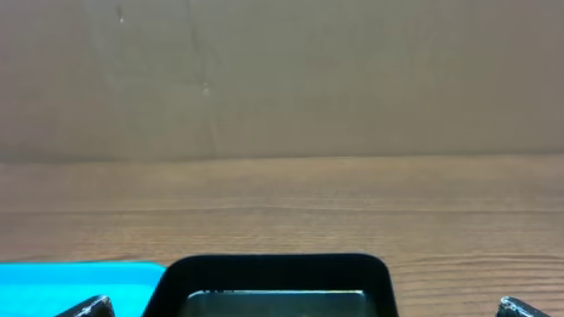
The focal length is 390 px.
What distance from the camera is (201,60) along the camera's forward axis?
1.926 ft

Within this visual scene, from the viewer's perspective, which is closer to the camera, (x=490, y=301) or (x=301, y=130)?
(x=490, y=301)

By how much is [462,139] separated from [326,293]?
0.39 meters

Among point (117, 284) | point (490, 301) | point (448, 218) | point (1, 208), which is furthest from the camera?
point (1, 208)

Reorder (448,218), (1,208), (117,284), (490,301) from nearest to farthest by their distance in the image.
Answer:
(490,301), (117,284), (448,218), (1,208)

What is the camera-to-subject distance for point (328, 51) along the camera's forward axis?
566 millimetres

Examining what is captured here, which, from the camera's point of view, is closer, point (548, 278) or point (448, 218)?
point (548, 278)

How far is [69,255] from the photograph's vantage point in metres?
0.44

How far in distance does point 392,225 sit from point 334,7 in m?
0.30

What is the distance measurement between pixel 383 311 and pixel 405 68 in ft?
1.24

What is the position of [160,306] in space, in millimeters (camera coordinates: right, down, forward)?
(-96, 118, 314)

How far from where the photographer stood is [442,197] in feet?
1.62

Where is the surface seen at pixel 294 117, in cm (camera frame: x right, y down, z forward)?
(2.0, -6.3, 61.4)

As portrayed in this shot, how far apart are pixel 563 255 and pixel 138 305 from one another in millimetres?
411

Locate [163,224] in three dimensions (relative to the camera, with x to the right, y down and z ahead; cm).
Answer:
(-14.3, 8.0, 48.3)

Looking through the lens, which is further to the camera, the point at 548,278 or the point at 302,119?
the point at 302,119

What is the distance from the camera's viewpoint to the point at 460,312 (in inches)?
12.52

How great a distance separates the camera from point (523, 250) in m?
0.38

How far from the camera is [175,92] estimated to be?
61.2 centimetres

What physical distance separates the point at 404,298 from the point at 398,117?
0.33 m

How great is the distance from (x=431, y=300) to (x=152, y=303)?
23.3 centimetres

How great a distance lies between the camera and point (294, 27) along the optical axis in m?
0.56

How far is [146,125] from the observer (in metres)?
0.64
